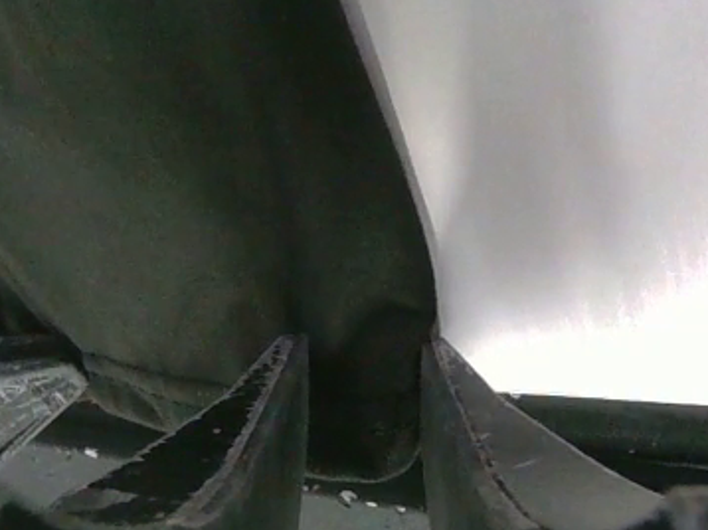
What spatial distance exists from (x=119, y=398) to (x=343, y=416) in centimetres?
7.6

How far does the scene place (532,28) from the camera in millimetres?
106

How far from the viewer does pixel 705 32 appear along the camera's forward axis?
0.096 meters

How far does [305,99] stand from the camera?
0.128 metres

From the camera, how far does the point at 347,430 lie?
162 mm

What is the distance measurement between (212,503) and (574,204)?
73 mm

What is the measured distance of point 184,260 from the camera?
163 millimetres

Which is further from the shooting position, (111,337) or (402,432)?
(111,337)

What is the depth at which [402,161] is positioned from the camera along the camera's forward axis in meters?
0.131

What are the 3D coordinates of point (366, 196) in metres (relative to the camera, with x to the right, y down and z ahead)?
(0.002, -0.012, 0.134)

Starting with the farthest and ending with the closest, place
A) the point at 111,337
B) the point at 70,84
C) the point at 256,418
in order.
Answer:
the point at 111,337 → the point at 70,84 → the point at 256,418

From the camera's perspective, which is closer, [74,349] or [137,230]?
[137,230]

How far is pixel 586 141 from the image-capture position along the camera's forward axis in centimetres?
11.3

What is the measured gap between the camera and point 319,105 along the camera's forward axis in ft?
0.419

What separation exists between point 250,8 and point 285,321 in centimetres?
6.2

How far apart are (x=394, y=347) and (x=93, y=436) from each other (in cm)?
14.7

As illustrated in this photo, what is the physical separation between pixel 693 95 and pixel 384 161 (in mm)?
49

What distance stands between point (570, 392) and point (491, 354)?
0.016m

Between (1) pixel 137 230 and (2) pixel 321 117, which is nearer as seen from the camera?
(2) pixel 321 117

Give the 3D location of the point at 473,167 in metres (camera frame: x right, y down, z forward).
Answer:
(0.019, -0.016, 0.125)

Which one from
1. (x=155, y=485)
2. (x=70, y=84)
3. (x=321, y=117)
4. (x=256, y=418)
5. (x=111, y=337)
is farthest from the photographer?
(x=111, y=337)

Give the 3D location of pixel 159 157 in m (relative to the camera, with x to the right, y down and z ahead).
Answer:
(-0.038, -0.021, 0.150)

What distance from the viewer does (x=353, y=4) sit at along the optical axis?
11.7 cm
